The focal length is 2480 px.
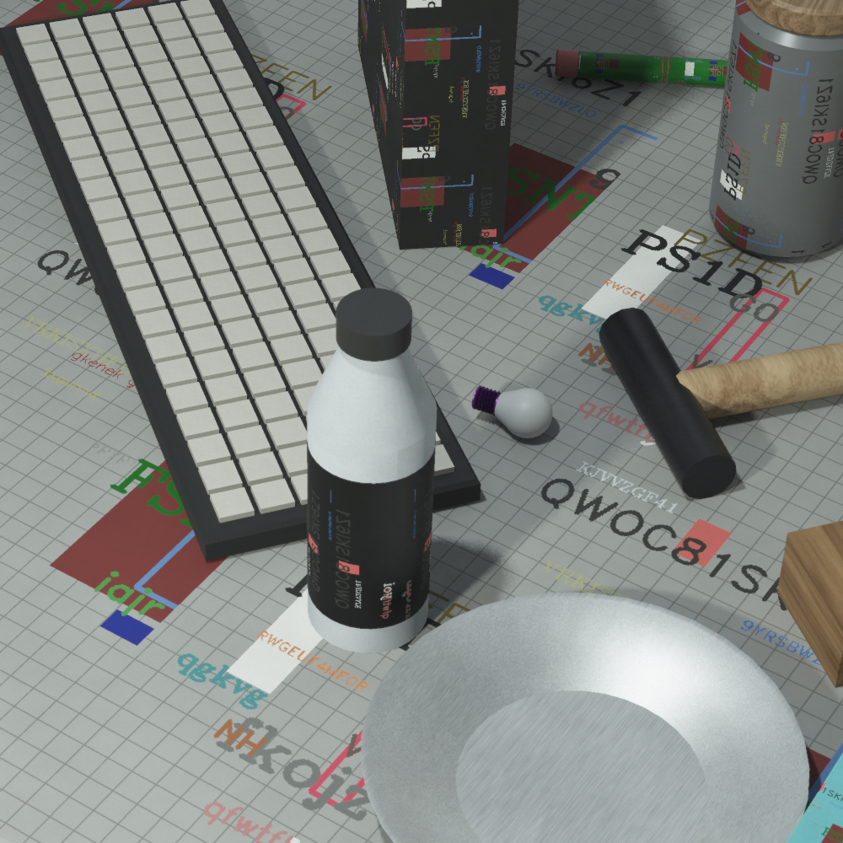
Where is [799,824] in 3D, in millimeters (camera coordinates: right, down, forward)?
(142, 151, 934)

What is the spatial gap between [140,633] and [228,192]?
298mm

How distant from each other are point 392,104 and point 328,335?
0.140 m

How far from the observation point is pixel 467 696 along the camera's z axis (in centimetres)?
103.9

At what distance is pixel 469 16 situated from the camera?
1.189m

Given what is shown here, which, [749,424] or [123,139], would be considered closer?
[749,424]

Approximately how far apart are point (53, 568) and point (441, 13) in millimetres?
324

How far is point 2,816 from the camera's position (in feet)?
3.266

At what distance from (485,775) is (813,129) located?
392 millimetres

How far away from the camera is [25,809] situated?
0.998 metres

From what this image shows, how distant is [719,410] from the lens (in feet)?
3.852

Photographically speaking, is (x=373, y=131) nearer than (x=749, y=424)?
No

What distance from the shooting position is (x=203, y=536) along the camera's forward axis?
110.0cm

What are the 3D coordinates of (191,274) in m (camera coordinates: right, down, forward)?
(-0.114, -0.073, 1.232)

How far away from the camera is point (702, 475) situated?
3.726ft

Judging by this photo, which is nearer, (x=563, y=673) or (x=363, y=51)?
(x=563, y=673)

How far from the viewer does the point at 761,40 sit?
3.938 feet
